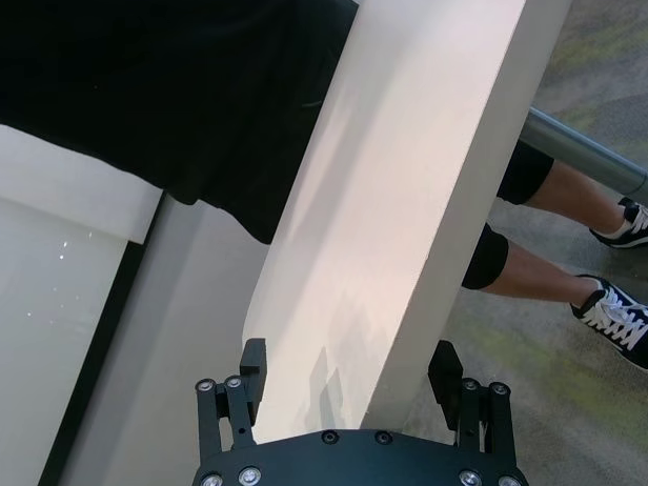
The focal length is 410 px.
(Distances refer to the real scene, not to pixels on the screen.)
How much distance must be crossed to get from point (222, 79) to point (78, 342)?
1.079 metres

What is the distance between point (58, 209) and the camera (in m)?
1.171

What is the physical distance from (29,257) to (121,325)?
31.8 cm

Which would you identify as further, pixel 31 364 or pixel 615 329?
pixel 31 364

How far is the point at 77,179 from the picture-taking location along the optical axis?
117.5cm

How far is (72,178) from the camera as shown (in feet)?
3.840

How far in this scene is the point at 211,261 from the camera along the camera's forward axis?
1.313 metres

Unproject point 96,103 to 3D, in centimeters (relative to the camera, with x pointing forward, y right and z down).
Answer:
(46.2, -25.7, -15.7)

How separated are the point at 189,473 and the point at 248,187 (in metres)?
1.224

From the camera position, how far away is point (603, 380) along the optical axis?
0.854 meters

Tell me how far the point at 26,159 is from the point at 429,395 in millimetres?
1404

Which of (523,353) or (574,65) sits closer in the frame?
(523,353)

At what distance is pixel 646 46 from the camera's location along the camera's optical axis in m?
1.054

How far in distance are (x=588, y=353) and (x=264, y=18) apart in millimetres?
929

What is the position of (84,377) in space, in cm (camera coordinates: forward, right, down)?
(123.6, -72.6, 40.7)

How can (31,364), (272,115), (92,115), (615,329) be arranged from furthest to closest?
(31,364)
(615,329)
(272,115)
(92,115)

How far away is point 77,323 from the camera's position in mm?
1220

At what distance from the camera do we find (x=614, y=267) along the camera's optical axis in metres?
0.920

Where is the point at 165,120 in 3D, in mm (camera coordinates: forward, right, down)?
(494, -190, -147)

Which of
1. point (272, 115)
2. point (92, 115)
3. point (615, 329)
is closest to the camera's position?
point (92, 115)

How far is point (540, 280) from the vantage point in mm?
786

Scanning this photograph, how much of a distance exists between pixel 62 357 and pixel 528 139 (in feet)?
4.466
